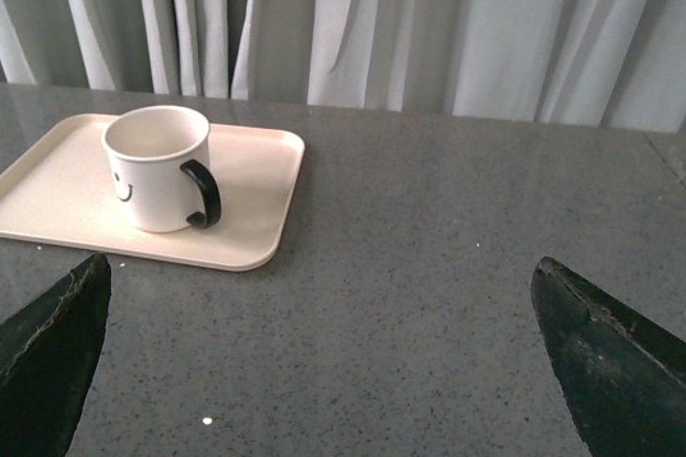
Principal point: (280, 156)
Query: Using the camera axes x forward, y left, z up, what are the x, y, z coordinates of the handle in mm?
Result: (451, 70, -56)
Query: Please provide the x, y, z coordinates, in mm, of the mug in a frame centered at the closed fingertips of the gripper and aligned with the camera (x forward, y left, z up).
Result: (391, 127, 34)
